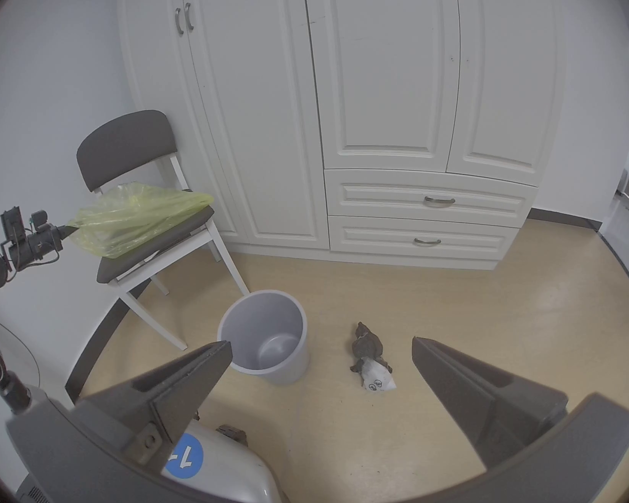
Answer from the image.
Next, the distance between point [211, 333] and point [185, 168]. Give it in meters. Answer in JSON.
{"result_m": 0.699}
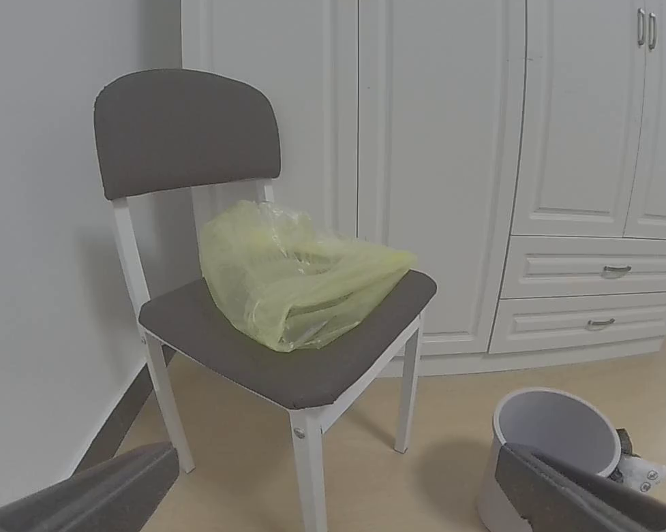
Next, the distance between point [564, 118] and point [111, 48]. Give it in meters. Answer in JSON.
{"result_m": 1.144}
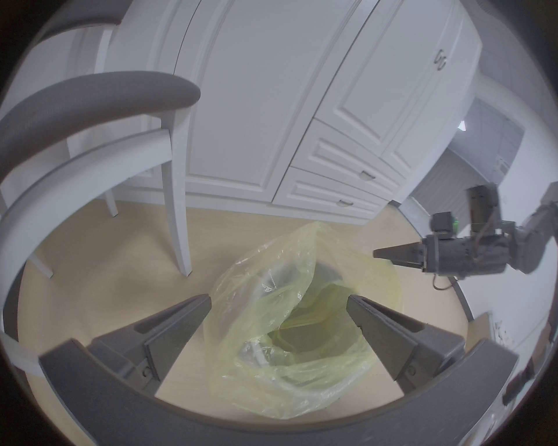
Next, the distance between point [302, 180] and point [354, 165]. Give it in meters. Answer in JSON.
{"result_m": 0.246}
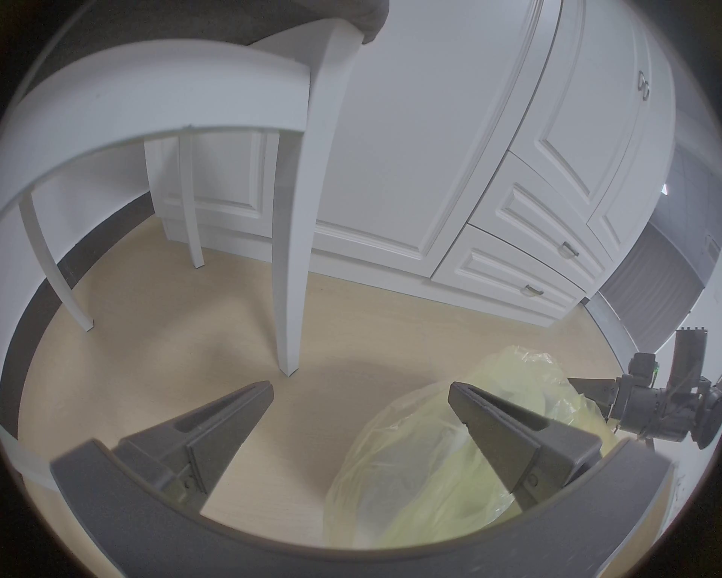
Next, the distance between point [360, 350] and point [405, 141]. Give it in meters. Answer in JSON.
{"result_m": 0.417}
